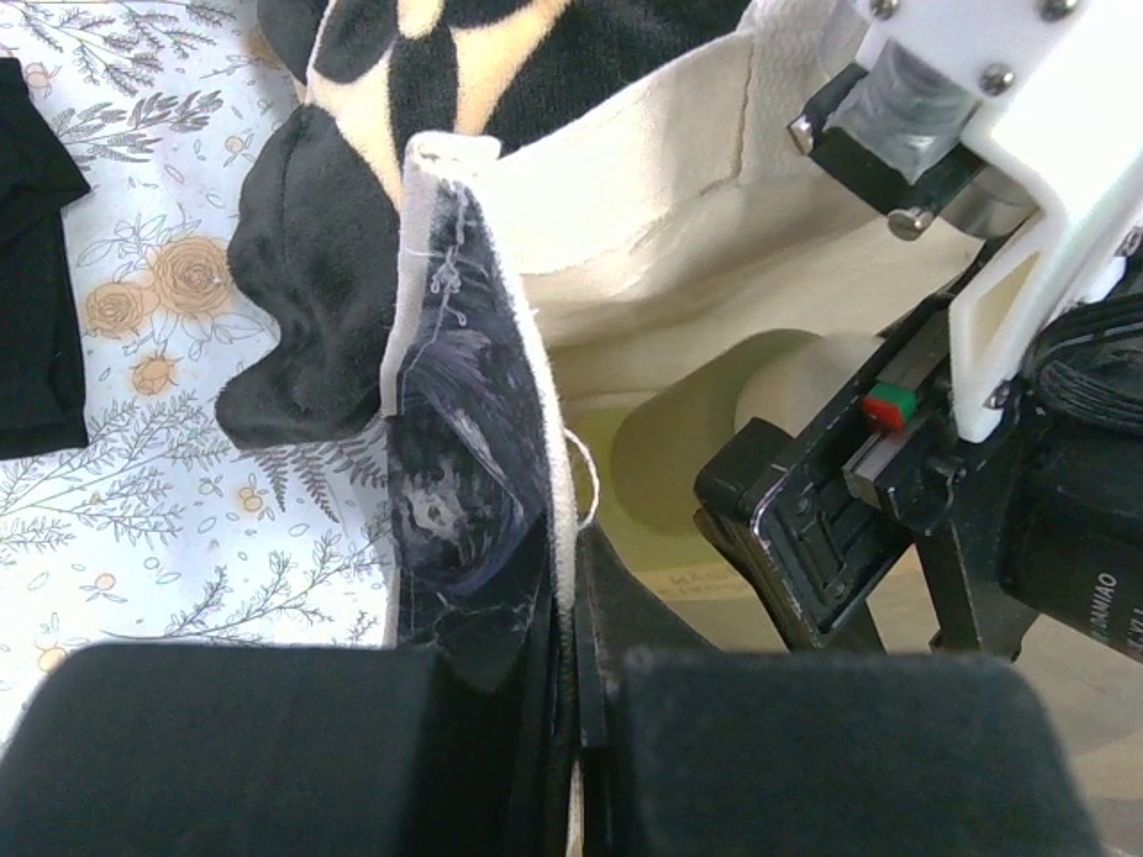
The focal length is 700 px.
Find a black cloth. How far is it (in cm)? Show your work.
Pixel: (25, 284)
Opposite edges: (44, 122), (44, 454)
Size in pixels = 454 - 122 = 332 px
Actual size ~ 16.3 cm
Depth = focal length * actual size / size in pixels = 700 * 16.3 / 332 = 34.4 cm
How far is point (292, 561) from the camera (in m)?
0.363
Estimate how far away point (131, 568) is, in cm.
34.6
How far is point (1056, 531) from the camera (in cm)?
12.9
